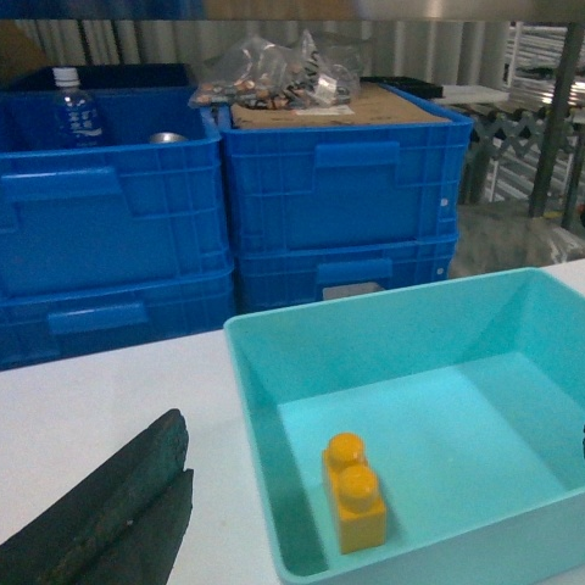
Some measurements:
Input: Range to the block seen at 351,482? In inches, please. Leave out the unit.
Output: 12.3
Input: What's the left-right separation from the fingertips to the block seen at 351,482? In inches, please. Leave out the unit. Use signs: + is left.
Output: 0.3
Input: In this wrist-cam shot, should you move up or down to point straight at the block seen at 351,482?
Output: down
